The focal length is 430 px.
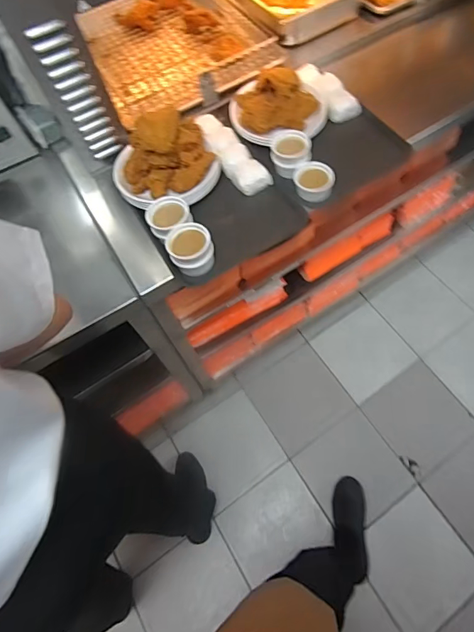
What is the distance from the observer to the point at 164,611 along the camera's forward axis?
132.2 cm

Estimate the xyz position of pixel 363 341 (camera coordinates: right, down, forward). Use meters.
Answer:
(0.473, 0.082, 1.533)

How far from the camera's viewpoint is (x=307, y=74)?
0.978 metres

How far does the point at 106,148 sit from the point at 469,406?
1355 millimetres

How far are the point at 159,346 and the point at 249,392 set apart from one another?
0.581m

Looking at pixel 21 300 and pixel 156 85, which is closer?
pixel 21 300

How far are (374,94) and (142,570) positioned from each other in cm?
158.6

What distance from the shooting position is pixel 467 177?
135.0 cm

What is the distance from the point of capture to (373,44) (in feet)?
3.715

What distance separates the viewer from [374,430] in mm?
1414

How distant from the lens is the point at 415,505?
1312 mm

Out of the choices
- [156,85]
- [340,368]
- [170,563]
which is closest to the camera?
[156,85]

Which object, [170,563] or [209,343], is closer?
[209,343]

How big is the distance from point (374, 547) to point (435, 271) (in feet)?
3.252

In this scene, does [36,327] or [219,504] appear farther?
[219,504]

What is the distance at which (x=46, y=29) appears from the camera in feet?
2.325

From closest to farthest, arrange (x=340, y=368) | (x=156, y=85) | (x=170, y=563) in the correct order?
1. (x=156, y=85)
2. (x=170, y=563)
3. (x=340, y=368)

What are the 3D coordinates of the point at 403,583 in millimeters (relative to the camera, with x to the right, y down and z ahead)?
(486, 748, 1257)

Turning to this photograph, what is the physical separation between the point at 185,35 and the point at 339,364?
1140mm

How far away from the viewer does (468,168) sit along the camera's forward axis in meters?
1.318

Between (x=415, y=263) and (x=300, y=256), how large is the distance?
714 millimetres

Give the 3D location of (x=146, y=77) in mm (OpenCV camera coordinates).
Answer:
(-225, -621, 1069)

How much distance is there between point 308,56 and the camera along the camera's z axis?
108.6 centimetres
